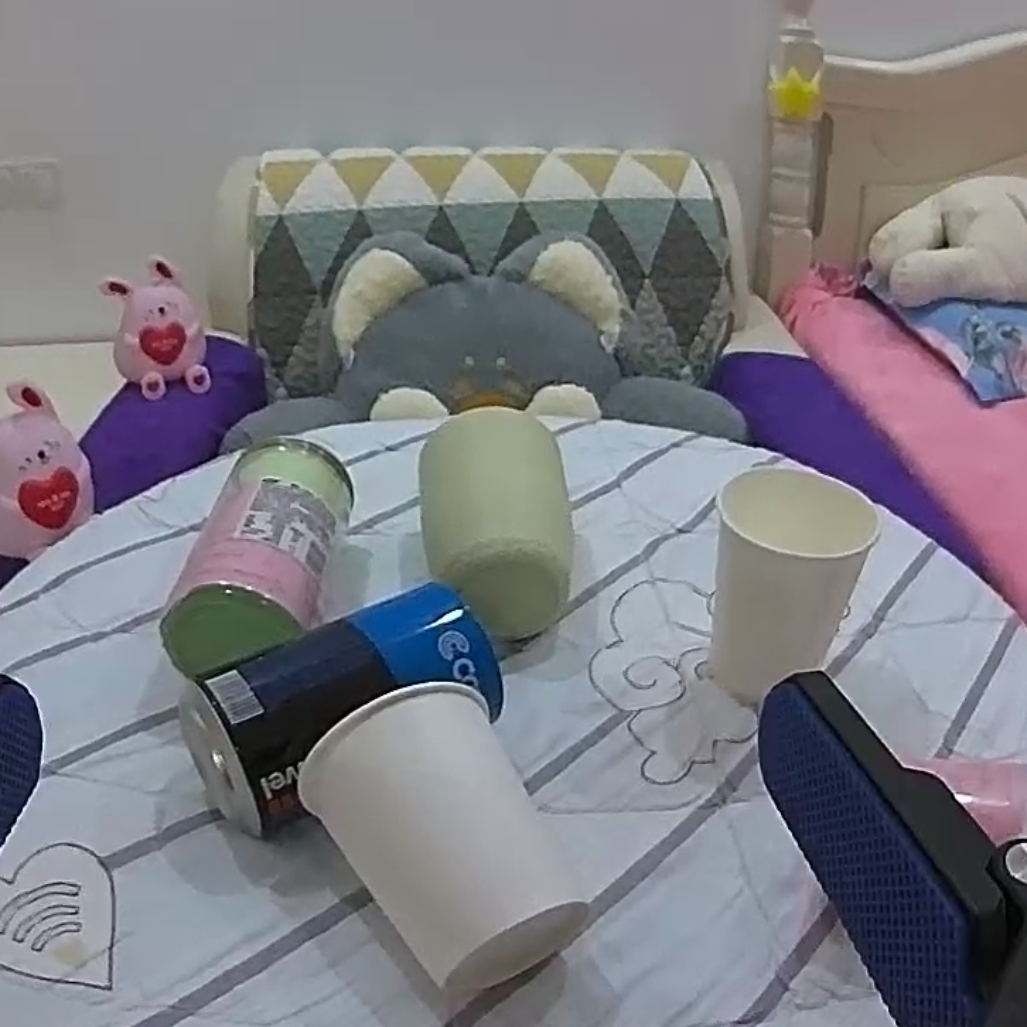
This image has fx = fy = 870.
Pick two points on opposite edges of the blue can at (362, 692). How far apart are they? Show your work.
Actual size ≈ 11.5 cm
Endpoints: (200, 774), (484, 632)
Size in the image = √((484 − 200)² + (774 − 632)²) = 318 px
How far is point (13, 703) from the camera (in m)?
0.102
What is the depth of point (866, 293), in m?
1.199
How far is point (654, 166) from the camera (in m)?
1.155
